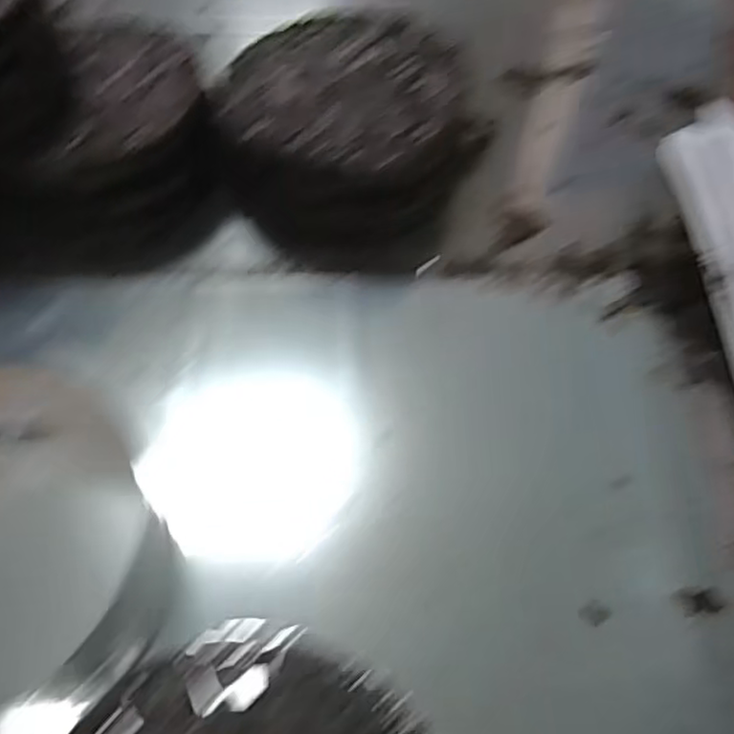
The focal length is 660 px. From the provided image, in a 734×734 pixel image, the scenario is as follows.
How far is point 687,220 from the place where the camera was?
571 mm

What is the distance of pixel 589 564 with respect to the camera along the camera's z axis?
0.439m

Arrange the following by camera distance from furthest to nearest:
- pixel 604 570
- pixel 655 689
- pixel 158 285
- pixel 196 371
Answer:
1. pixel 158 285
2. pixel 196 371
3. pixel 604 570
4. pixel 655 689

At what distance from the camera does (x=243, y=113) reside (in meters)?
0.501

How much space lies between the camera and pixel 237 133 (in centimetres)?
49.7

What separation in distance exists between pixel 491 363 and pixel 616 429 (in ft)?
0.336

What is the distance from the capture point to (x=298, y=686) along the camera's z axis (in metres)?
0.285

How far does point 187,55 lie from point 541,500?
468 mm

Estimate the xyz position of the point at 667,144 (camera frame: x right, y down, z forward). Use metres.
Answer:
(0.274, -0.203, 0.618)

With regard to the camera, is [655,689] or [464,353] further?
[464,353]

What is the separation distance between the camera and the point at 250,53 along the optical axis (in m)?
0.555

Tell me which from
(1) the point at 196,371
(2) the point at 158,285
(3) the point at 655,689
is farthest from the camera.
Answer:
(2) the point at 158,285

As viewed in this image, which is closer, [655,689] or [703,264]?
[655,689]

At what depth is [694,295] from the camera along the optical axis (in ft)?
1.765

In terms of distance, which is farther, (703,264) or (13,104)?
(703,264)

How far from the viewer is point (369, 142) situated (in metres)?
0.504

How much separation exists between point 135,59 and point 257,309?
0.799ft

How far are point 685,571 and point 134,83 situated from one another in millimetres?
548

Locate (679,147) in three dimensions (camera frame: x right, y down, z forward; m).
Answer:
(0.278, -0.195, 0.603)

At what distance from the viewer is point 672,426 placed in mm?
475

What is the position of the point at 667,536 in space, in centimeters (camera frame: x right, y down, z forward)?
(19.5, 11.1, 43.2)

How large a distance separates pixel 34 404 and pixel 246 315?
0.169 meters

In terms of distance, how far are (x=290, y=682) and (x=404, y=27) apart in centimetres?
53.0
